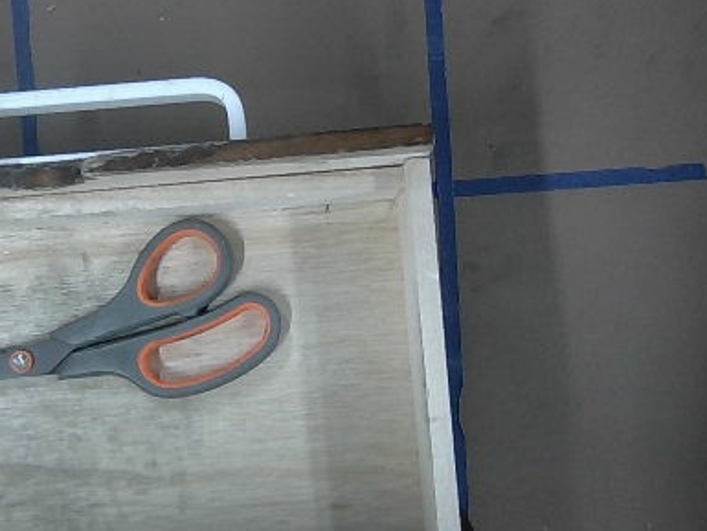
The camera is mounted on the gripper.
distance from camera to the spot at <493, 226> (m)?
0.507 metres.

Are the camera and the spot at <368, 410> less than 0.7 metres apart? Write 1 for yes and 0 for no.
1

The spot at <493, 226> from the spot at <663, 500>, distance (m)?
0.195 metres.

Identify whichever of the spot at <663, 500> and the spot at <263, 276> lies farther from the camera.
The spot at <663, 500>.

How far is the spot at <384, 429> from where the picture was taken (m)?
0.392 metres.

How far back from the lens is the spot at <370, 485> (m)?
0.390 metres.

How far off is the spot at <370, 485> from the spot at <384, 429> (m)?
0.027 metres.

